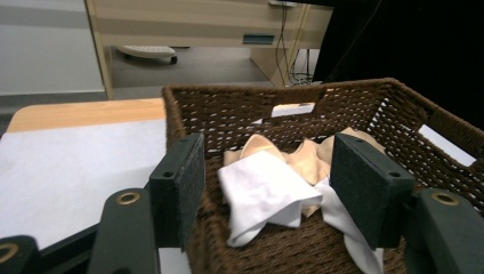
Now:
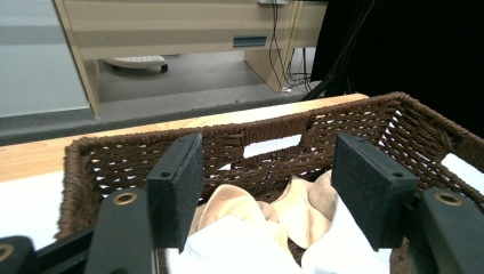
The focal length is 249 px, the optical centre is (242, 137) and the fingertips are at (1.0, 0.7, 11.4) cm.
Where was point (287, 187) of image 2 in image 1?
[300, 145]
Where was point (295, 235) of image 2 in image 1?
[306, 176]
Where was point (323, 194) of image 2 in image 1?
[328, 150]
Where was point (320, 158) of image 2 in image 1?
[327, 124]
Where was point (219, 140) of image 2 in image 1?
[257, 98]
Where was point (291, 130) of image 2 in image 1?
[308, 98]
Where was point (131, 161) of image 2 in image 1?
[197, 106]
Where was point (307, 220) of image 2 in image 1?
[316, 168]
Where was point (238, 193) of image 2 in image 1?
[265, 143]
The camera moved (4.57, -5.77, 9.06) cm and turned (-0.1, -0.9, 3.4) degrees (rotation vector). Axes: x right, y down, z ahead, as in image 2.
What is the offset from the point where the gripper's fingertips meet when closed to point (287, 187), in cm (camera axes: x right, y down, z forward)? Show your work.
Same point in image 1: (300, 145)
Lens distortion: small
Corrected for the turn = (300, 145) rotated by (0.1, 0.9, -3.4) degrees = (304, 141)
Disparity in y = 141 - 187 = -46 px
Pixels from centre = 141 - 137 = 4 px
Depth = (focal length · move down - pixels from centre · move ahead) / disparity = (249 · (-5.77) - 4 · 9.06) / (-46) = (-1436.73 - 36.24) / (-46) = -1472.97 / (-46) = 32.0 cm
Right of the camera = (x - centre x) · depth / focal length = (287 - 242) · 32.0 / 249 = 5.8 cm
Down from the camera = (y - centre y) · depth / focal length = (187 - 137) · 32.0 / 249 = 6.4 cm
From the fingertips = (right, down, depth) - fingertips = (5.8, 6.4, 32.0) - (1.0, 0.7, 11.4) = (4.8, 5.7, 20.6) cm
Between the fingers? no
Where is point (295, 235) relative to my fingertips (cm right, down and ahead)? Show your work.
Same point in image 1: (306, 176)
Lens distortion: small
Corrected for the turn = (306, 176) rotated by (0.1, 0.9, -3.4) degrees = (312, 172)
Disparity in y = 172 - 235 = -63 px
Pixels from centre = 172 - 137 = 35 px
Depth = (focal length · move down - pixels from centre · move ahead) / disparity = (249 · (-5.77) - 35 · 9.06) / (-63) = (-1436.73 - 317.1) / (-63) = -1753.83 / (-63) = 27.8 cm
Right of the camera = (x - centre x) · depth / focal length = (295 - 242) · 27.8 / 249 = 5.9 cm
Down from the camera = (y - centre y) · depth / focal length = (235 - 137) · 27.8 / 249 = 10.9 cm
From the fingertips = (right, down, depth) - fingertips = (5.9, 10.9, 27.8) - (1.0, 0.7, 11.4) = (4.9, 10.2, 16.4) cm
Between the fingers? no
